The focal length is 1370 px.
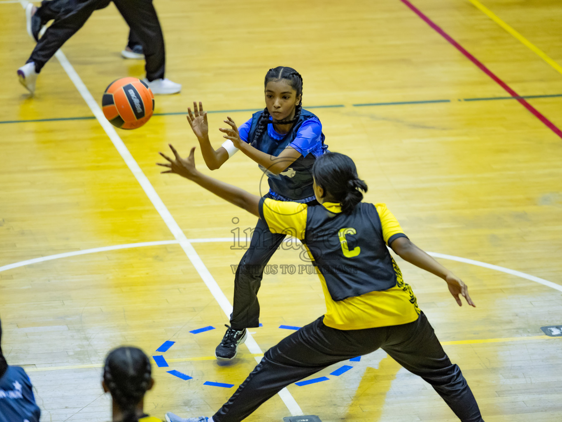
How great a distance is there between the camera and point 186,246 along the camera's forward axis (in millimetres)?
11227

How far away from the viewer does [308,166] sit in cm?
812

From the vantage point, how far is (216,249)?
1118 centimetres

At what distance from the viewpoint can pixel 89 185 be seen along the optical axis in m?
12.9

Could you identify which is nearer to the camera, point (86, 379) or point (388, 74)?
point (86, 379)

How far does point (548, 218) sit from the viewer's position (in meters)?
12.2

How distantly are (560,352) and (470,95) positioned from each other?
7854 mm

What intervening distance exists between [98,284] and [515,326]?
3.09 m

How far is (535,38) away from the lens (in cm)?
1972

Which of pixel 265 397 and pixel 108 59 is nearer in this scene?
pixel 265 397

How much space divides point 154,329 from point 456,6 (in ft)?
45.4

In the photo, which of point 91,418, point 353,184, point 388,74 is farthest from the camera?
point 388,74

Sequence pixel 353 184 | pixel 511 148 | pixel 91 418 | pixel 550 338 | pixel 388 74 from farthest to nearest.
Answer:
pixel 388 74, pixel 511 148, pixel 550 338, pixel 91 418, pixel 353 184

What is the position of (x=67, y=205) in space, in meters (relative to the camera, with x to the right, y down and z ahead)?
(-1.90, -0.05, 12.25)

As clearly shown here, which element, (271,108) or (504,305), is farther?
(504,305)

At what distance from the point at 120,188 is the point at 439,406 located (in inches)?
215

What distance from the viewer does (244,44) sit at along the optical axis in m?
18.9

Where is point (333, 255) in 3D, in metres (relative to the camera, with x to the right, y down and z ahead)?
(0.24, 0.21, 6.34)

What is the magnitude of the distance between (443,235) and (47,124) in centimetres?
523

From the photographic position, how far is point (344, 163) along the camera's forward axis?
6.30 m

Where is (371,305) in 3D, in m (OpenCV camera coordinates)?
(0.42, 0.44, 6.31)

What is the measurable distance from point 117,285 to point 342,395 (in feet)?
8.63

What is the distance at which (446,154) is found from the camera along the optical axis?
1417 centimetres
